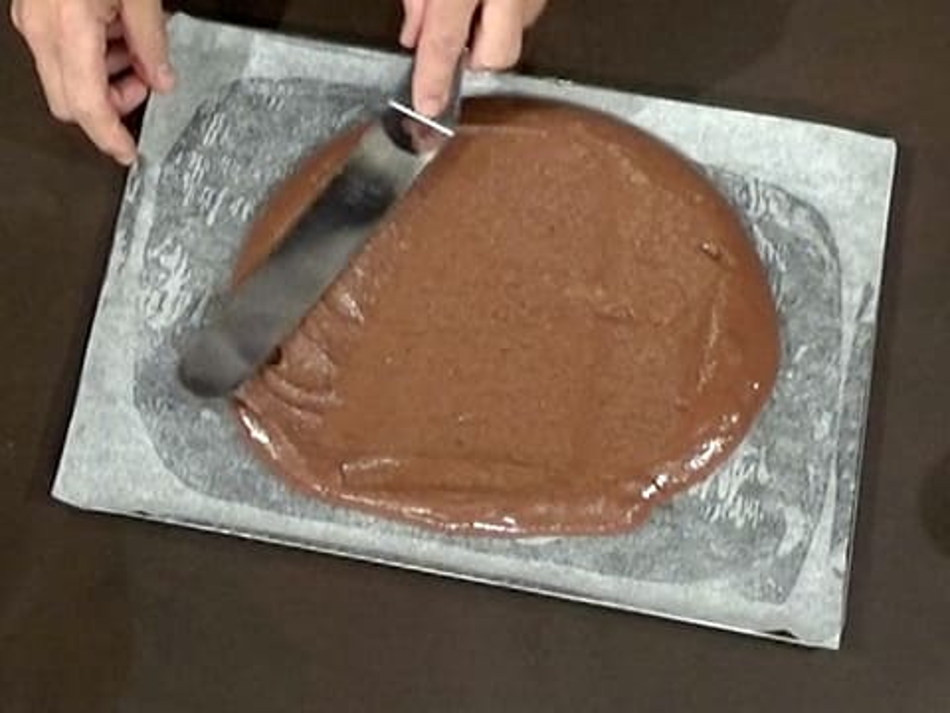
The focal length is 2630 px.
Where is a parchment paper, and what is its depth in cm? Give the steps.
Pixel: (660, 563)
Endpoints: (107, 272), (861, 420)
Apparent span = √((861 - 107)² + (420 - 272)²) = 768 px
Physical span ≈ 40.0 cm
Distance = focal length × physical span / apparent span = 2630 × 40.0 / 768 = 137.0 cm
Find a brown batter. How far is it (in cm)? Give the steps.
Pixel: (523, 333)
Endpoints: (242, 416), (760, 266)
Apparent span = √((760 - 242)² + (416 - 266)²) = 539 px
Physical span ≈ 27.8 cm
Distance = focal length × physical span / apparent span = 2630 × 27.8 / 539 = 135.6 cm
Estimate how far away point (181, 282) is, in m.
1.38
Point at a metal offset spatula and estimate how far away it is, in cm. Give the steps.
Pixel: (317, 246)
Endpoints: (194, 393), (460, 60)
Apparent span = √((460 - 194)² + (393 - 60)²) = 426 px
Physical span ≈ 21.8 cm
Distance = focal length × physical span / apparent span = 2630 × 21.8 / 426 = 134.6 cm
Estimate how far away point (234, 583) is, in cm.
135.9
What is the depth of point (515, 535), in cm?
134.5
